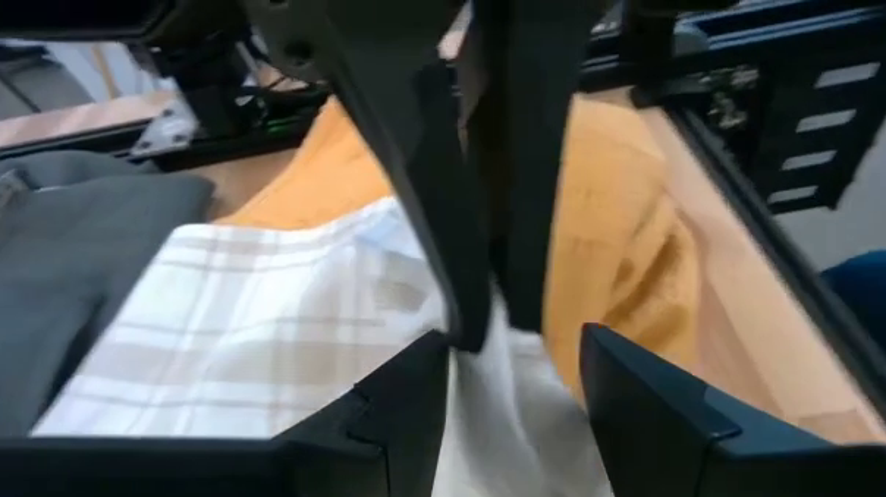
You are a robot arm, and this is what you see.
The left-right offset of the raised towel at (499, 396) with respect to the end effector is 0.2 inches left.
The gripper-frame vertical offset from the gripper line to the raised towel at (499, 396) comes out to 0.2 inches down.
